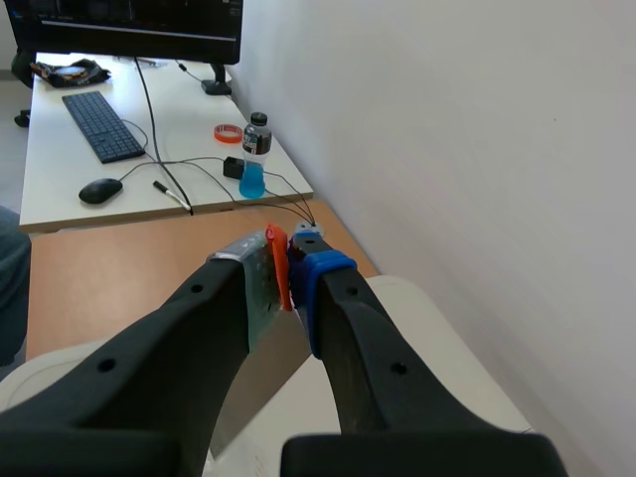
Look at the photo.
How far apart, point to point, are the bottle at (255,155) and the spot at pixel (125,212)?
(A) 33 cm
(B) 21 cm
A
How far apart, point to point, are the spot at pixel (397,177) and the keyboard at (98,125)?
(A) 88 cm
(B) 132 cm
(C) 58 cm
A
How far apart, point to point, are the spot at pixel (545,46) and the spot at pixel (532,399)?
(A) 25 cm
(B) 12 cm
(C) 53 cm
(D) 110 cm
C
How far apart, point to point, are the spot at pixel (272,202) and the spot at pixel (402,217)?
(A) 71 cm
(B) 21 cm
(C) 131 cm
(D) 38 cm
D
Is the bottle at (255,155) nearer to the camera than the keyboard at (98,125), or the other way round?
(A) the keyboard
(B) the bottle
B
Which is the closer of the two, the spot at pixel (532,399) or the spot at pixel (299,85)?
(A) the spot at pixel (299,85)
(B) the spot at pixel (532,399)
B
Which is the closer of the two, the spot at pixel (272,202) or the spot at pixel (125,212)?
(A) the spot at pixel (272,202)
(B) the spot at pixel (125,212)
B
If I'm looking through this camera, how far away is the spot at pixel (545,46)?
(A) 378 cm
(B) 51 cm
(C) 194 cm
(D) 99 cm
B
